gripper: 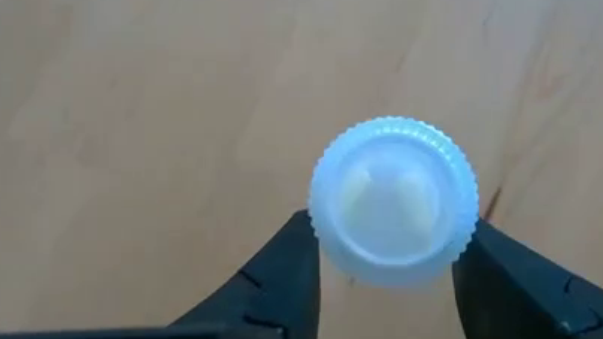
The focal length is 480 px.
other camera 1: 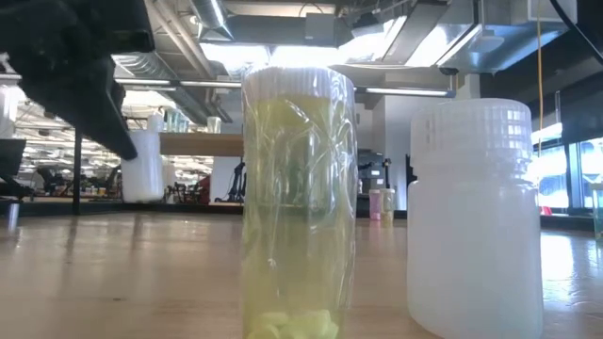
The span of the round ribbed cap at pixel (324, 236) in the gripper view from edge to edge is 2.9 cm.
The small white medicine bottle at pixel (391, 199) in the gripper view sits 8.2 cm from the camera.
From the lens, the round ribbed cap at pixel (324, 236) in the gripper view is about 8.4 cm away.
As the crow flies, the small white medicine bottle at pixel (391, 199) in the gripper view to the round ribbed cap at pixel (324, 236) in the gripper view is 1.3 cm.
